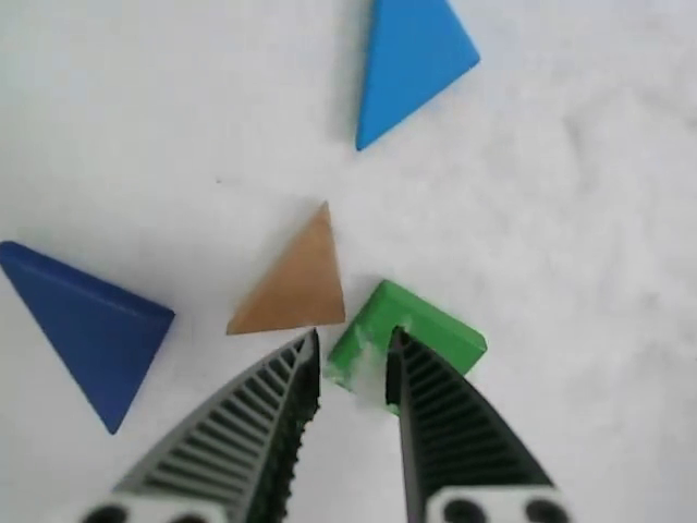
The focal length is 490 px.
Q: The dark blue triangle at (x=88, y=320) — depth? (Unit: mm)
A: 134 millimeters.
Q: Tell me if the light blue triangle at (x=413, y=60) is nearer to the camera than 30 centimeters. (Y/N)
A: Y.
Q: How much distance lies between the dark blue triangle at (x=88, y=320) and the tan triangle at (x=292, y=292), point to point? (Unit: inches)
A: 2 inches.
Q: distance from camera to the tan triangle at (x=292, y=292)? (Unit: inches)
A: 5 inches.
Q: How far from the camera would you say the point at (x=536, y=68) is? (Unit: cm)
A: 12 centimeters.
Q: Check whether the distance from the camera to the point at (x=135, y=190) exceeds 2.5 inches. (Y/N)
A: Y.
